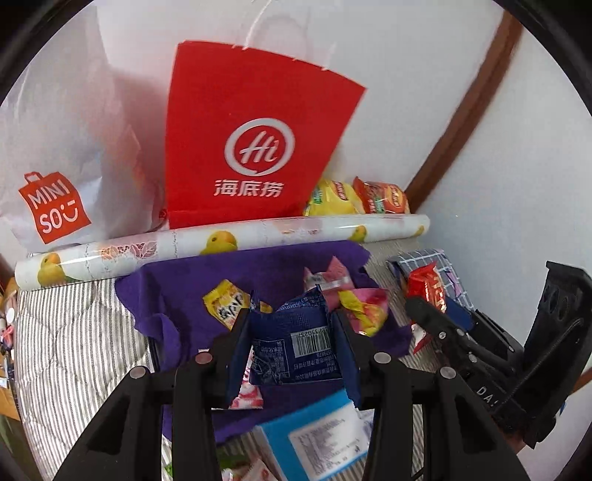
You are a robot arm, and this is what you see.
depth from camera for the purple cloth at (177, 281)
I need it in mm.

261 mm

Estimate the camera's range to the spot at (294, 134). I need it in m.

0.249 m

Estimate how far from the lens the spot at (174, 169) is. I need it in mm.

230 mm

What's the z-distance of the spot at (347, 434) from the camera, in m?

0.174 m

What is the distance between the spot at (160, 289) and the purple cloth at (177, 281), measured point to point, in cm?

2.5 cm

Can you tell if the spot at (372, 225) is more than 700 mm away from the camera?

No

